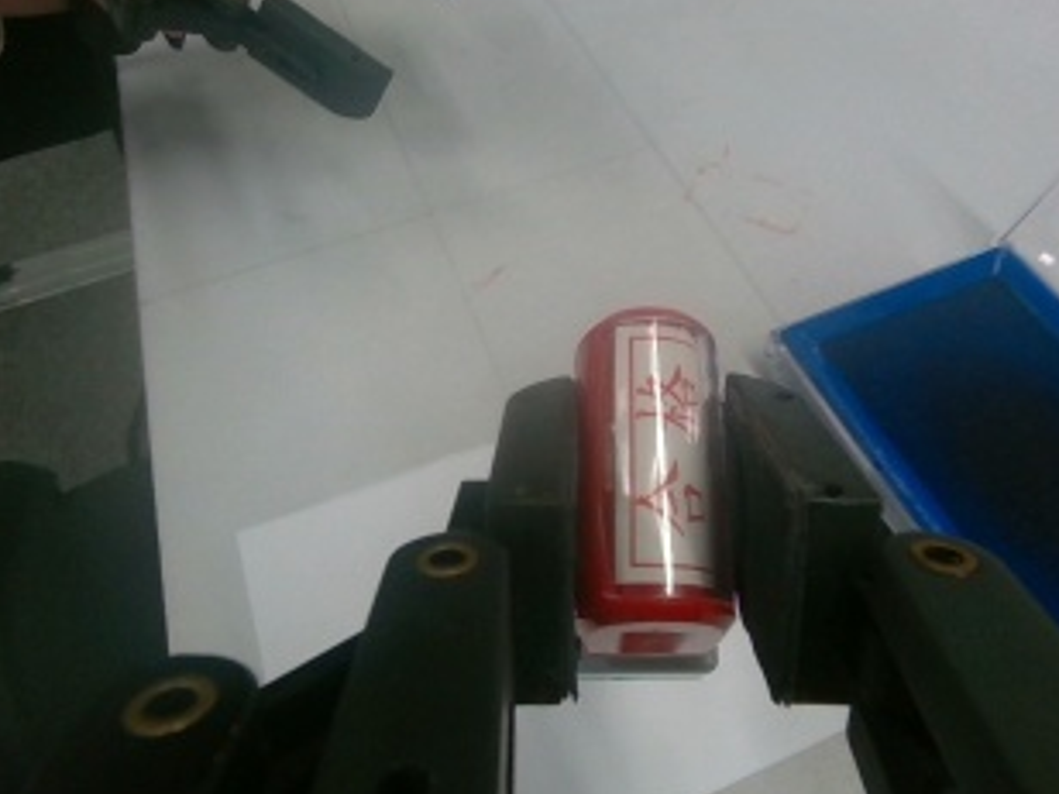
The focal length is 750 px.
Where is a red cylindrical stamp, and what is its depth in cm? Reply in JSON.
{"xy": [651, 599], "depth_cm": 8.2}
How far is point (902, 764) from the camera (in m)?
0.066
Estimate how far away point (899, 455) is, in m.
0.198
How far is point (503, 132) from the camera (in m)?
0.302
